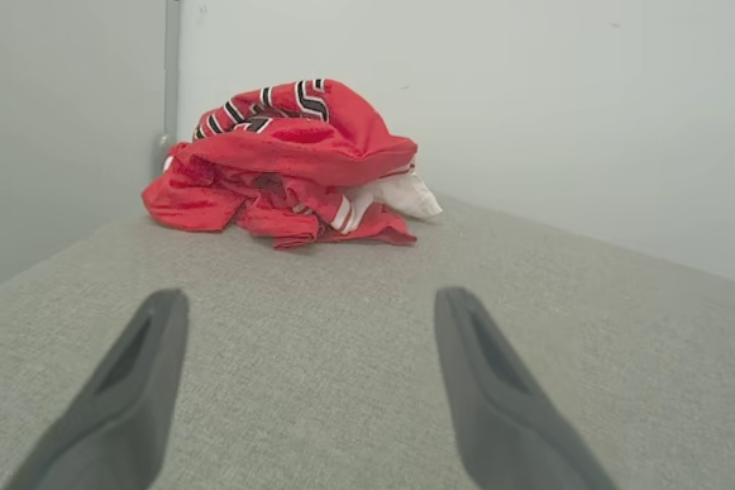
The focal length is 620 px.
the garment long side - 18.4cm.
camera-to-garment distance - 40.4cm.
